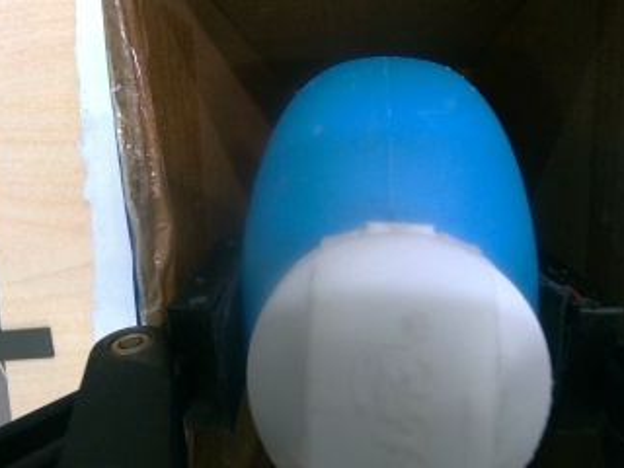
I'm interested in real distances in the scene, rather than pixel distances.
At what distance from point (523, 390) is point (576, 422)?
0.075 ft

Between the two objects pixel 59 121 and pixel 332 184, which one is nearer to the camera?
pixel 332 184

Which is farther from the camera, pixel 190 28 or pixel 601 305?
pixel 190 28

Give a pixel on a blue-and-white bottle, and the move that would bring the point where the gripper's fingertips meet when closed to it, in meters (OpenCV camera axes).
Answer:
(390, 293), offset (-0.004, 0.001, -0.054)

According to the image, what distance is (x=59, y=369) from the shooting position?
0.952 feet

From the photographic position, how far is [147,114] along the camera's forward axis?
79 millimetres

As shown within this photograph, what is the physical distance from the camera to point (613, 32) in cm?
8.4

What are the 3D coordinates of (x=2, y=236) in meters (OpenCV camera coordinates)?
(-0.204, 0.002, 0.288)

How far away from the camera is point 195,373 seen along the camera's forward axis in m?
0.070

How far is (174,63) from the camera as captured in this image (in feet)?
0.298

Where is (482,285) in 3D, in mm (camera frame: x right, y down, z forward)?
(24, 7, 59)

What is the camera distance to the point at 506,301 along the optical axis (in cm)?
5.9

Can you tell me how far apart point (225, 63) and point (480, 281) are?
0.095 metres

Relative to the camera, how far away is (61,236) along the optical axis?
280 millimetres

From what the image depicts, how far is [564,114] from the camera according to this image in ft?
0.351

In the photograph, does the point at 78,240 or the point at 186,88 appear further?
the point at 78,240

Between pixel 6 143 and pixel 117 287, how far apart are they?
0.393 feet

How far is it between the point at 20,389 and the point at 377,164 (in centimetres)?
33.0
